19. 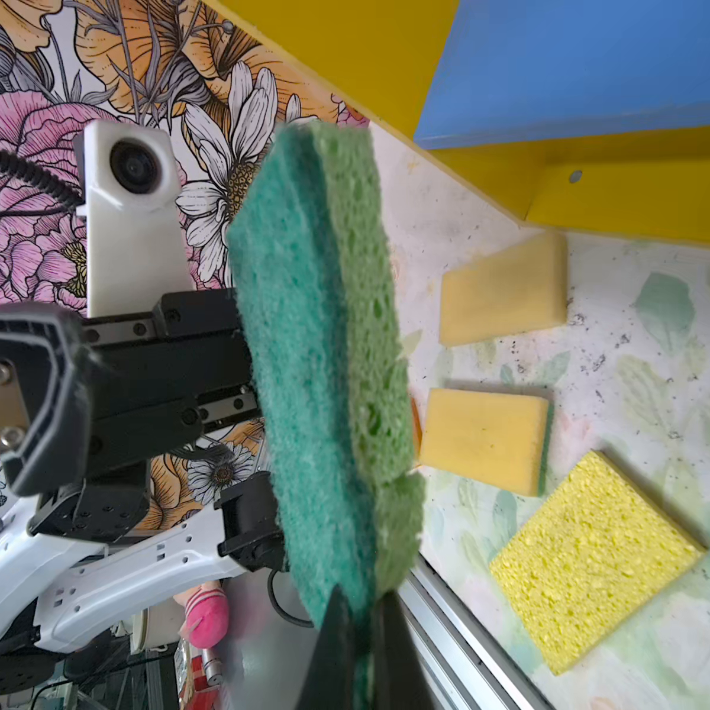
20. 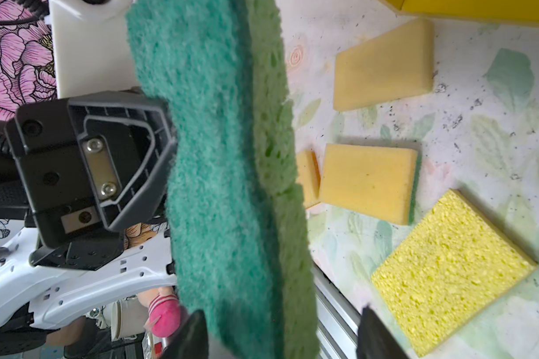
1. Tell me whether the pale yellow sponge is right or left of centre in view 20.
right
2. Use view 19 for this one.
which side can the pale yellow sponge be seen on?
right
